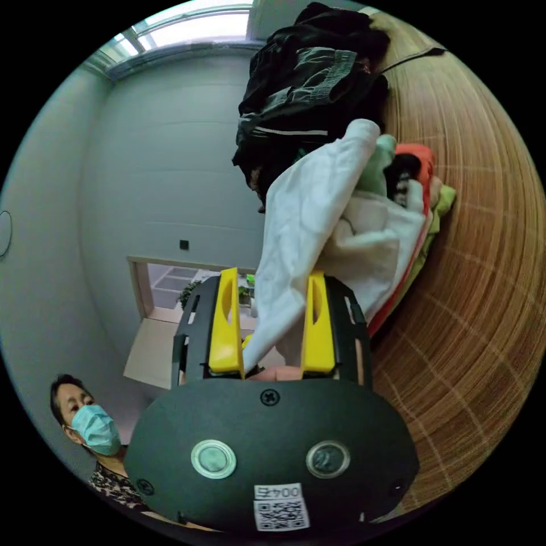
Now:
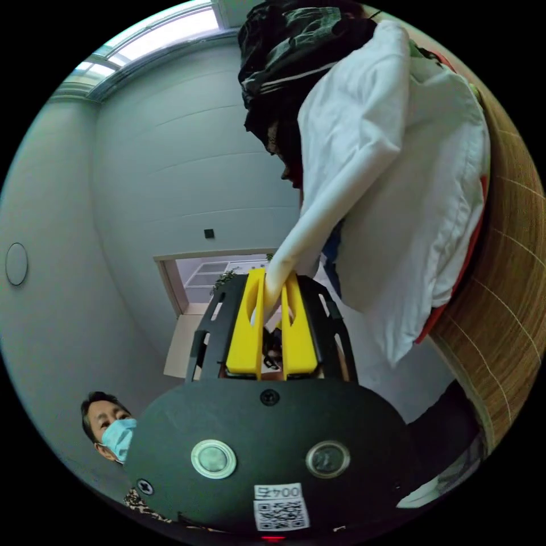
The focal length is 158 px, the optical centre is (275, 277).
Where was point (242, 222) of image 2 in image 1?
[216, 239]
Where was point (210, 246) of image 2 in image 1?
[183, 257]
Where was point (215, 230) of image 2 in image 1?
[190, 242]
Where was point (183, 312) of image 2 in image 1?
[147, 316]
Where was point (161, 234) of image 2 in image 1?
[138, 235]
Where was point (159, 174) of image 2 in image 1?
[147, 176]
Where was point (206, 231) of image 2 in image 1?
[181, 242]
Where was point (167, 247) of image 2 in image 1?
[141, 250]
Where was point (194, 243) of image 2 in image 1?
[168, 250]
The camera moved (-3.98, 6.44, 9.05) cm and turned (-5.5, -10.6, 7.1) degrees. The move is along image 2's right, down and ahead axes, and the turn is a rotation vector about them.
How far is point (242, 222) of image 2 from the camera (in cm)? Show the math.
Same point in image 1: (216, 239)
Lens distortion: small
Without the rotation = (216, 239) rotated by (5.5, 10.6, -7.1) degrees = (241, 231)
Shift in y = 231 - 222 = 9 px, too small to triangulate
Estimated depth: about 161.2 cm
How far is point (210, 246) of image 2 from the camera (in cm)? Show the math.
Same point in image 1: (183, 257)
Lens distortion: too large to triangulate
Estimated depth: about 170.7 cm
